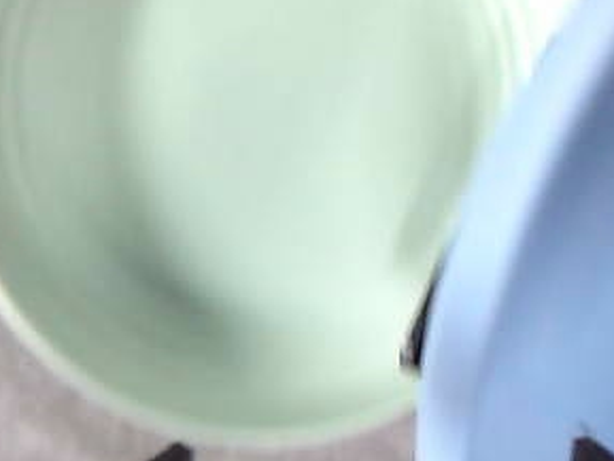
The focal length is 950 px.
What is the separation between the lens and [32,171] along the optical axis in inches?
10.85

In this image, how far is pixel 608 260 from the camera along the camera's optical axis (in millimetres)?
202

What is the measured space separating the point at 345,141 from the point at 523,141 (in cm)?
16.9

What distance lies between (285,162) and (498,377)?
14.1 centimetres

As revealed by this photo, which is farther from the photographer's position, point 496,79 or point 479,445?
point 496,79

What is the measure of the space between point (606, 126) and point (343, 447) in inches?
8.01

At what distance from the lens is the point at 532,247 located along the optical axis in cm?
14.6

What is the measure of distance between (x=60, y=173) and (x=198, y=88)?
0.048 meters

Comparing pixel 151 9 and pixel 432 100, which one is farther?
pixel 432 100

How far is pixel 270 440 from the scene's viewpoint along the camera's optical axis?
29.1cm

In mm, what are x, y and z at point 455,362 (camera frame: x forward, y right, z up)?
(139, 22, -19)

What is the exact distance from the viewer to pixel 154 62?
28.9 centimetres

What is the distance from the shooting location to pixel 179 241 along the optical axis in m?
0.300

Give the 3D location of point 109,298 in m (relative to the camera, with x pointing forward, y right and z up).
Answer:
(0.286, -0.058, -0.020)

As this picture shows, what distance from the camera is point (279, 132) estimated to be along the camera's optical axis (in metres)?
0.301

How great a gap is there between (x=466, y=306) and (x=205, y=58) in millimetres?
176

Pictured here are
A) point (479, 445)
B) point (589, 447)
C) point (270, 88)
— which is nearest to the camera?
point (589, 447)

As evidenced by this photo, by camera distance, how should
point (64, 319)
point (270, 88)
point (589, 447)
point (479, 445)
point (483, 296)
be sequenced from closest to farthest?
point (589, 447) → point (483, 296) → point (479, 445) → point (64, 319) → point (270, 88)

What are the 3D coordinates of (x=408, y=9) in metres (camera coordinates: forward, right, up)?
(0.298, 0.032, 0.069)

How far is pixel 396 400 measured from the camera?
0.979 ft

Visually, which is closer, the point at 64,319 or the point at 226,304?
the point at 64,319

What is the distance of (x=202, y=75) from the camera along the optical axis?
0.293m

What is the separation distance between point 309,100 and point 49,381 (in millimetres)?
186
